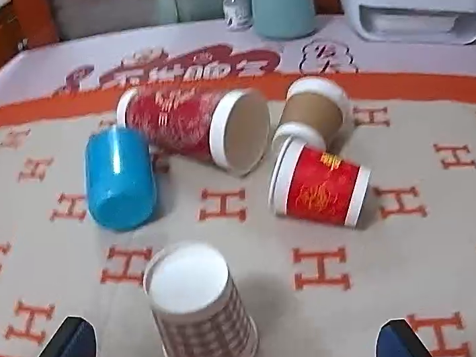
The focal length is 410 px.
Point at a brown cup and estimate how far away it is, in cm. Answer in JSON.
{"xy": [311, 111], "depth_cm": 40.9}
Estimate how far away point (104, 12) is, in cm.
86.1
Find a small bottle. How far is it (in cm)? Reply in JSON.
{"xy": [236, 7], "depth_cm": 71.5}
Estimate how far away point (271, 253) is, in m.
0.363
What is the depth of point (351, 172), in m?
0.340
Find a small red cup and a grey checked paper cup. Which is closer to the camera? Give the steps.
Small red cup: pixel (318, 188), depth ≈ 33.9 cm
Grey checked paper cup: pixel (202, 319), depth ≈ 24.1 cm
Compare the depths: 24.1 < 33.9
Closer to the camera: grey checked paper cup
